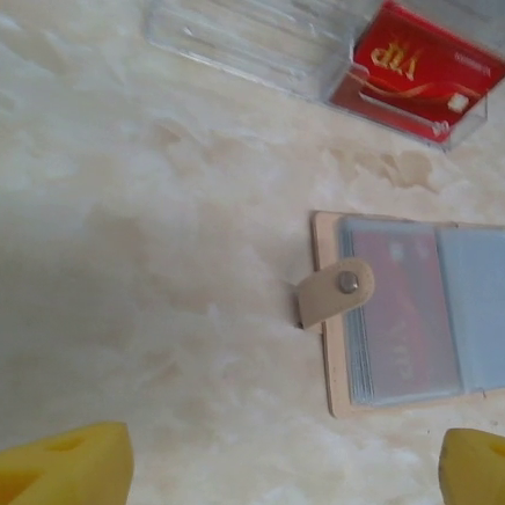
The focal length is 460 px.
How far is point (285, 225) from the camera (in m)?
0.231
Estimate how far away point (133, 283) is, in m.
0.192
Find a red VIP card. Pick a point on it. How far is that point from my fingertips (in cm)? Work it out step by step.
Where the fingertips would meet: pixel (286, 448), depth ~ 9.4 cm
Red VIP card: pixel (415, 70), depth ~ 24.9 cm
Forward = object depth - fingertip depth = 24.9 - 9.4 = 15.5 cm
Right of the fingertips ~ 7.2 cm
Down from the fingertips ~ -15.1 cm
Total distance = sqrt(forward**2 + right**2 + down**2) = sqrt(15.5**2 + 7.2**2 + (-15.1)**2) = 22.8 cm
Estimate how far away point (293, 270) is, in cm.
22.8
